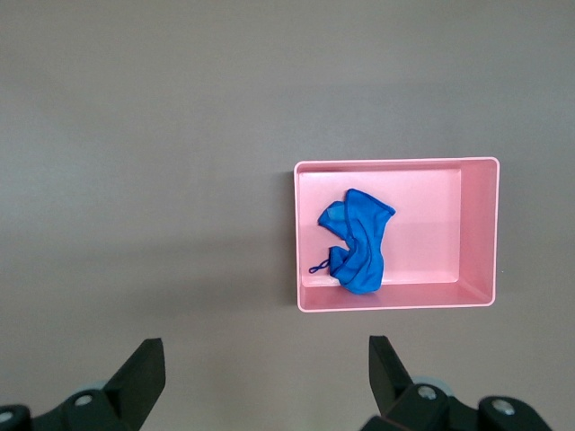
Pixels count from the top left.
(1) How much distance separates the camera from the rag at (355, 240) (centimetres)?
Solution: 62.1 centimetres
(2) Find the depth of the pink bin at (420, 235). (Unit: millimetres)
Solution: 646 millimetres
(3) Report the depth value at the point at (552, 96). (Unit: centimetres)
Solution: 62.2 centimetres
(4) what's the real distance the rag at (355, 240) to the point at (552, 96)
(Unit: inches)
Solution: 17.4 inches
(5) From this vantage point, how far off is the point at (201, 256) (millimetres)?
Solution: 649 millimetres
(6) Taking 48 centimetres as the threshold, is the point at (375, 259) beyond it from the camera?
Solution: Yes
